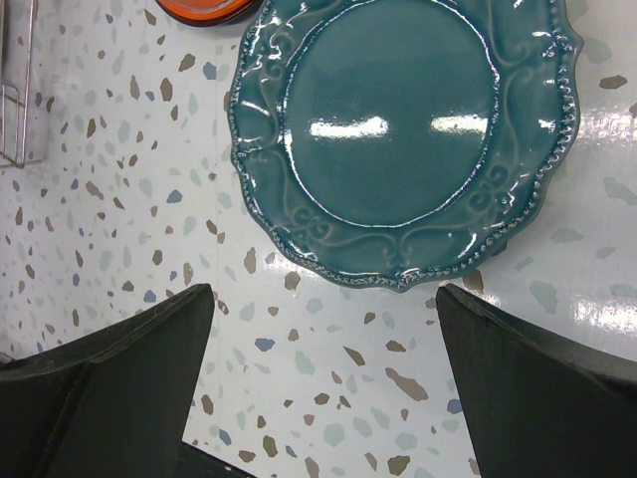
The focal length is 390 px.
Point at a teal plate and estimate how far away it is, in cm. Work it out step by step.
Position in the image: (403, 129)
Edge pixels: (233, 145), (569, 145)
Apparent size = 569 - 233 = 336 px
True size ≈ 19.7 cm
Depth = focal length · true size / apparent size = 390 · 19.7 / 336 = 22.9 cm
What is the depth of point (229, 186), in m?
0.304
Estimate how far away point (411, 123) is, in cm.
22.5
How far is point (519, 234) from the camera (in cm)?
21.3
